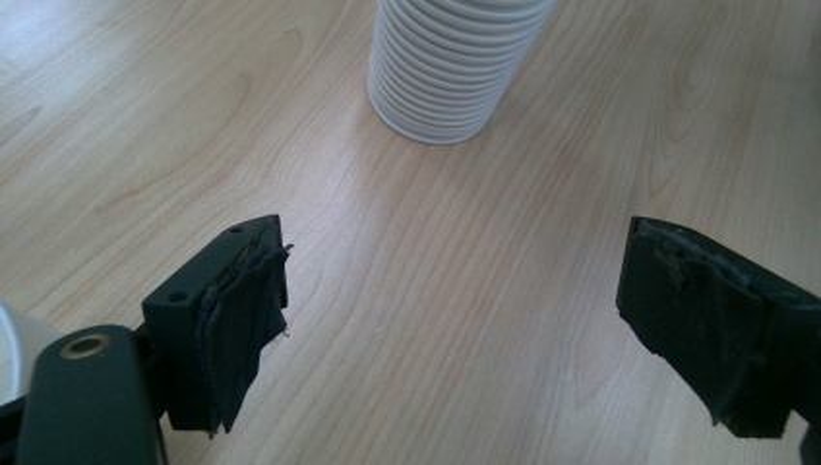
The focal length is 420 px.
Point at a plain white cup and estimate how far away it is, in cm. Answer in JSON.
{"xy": [452, 43], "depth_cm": 16.3}
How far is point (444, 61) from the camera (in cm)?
17.2
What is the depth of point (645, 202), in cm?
23.6
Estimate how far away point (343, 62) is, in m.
0.235
